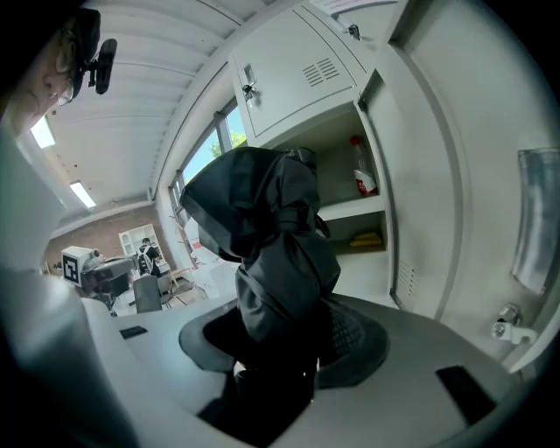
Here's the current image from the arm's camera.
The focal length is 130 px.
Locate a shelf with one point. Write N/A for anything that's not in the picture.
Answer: [350, 210]
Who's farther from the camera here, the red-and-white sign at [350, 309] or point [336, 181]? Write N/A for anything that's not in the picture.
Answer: N/A
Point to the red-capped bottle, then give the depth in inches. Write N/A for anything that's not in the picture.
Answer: [360, 175], 17.7 inches
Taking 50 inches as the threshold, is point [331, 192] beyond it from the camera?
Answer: nope
